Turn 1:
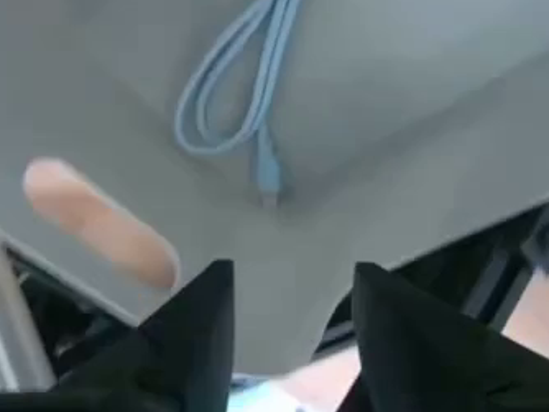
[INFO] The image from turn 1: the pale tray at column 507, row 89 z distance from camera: 17.9 centimeters.
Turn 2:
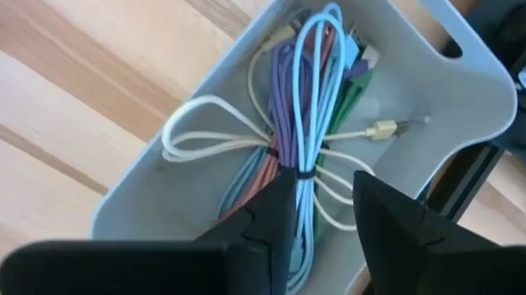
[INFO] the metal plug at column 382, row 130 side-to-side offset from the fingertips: 5.3 centimeters to the right.
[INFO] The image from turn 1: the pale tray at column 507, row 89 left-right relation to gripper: Right.
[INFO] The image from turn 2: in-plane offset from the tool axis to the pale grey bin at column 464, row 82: 9.1 centimeters to the right; 1.7 centimeters up.
